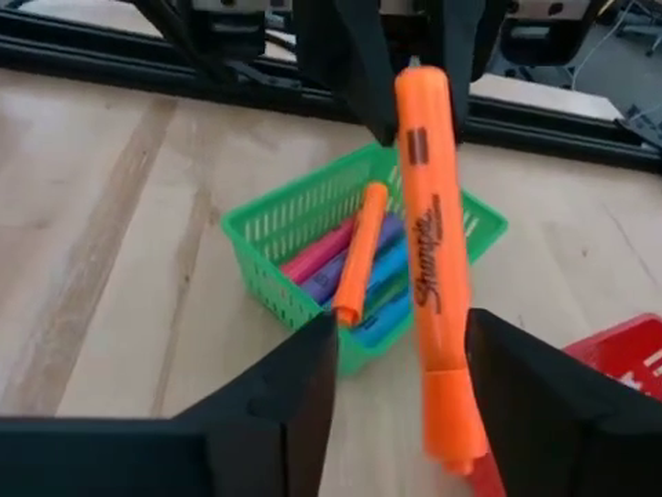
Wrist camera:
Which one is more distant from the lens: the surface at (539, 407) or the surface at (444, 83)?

The surface at (444, 83)

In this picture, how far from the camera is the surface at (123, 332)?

24.6 cm

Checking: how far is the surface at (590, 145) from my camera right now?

46.2 cm

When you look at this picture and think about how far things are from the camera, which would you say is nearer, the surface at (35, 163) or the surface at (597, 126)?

The surface at (35, 163)

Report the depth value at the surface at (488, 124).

45.3 cm

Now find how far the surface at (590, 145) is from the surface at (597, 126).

5.9 cm

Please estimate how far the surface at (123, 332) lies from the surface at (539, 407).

23.0 cm

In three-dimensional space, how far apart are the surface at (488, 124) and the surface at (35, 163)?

39.7 cm

